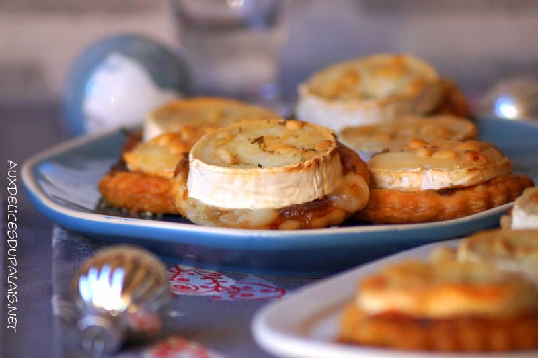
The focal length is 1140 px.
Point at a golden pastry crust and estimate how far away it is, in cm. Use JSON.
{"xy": [287, 213], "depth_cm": 46.2}
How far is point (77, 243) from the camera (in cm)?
50.6
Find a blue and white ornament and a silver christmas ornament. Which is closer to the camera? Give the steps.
Blue and white ornament: pixel (121, 83), depth ≈ 70.8 cm
Silver christmas ornament: pixel (120, 297), depth ≈ 39.2 cm
Comparison: 39.2 < 70.8
Closer: silver christmas ornament
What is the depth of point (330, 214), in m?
0.469
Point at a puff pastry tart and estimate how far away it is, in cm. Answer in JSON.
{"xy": [270, 176], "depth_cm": 45.6}
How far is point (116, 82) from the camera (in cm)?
71.0
